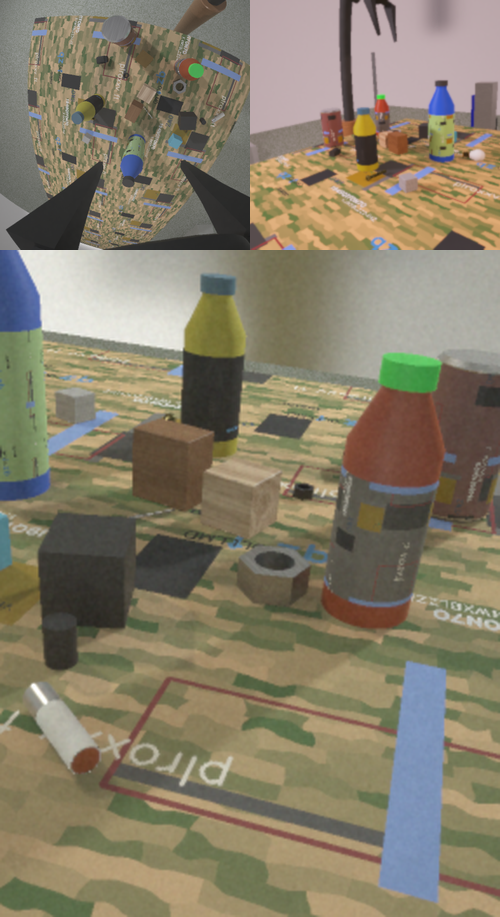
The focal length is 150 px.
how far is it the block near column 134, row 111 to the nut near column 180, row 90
Close to 6.0 inches.

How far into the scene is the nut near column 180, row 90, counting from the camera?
I'd estimate 15.7 inches.

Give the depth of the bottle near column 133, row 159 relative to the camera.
Approximately 14.8 inches.

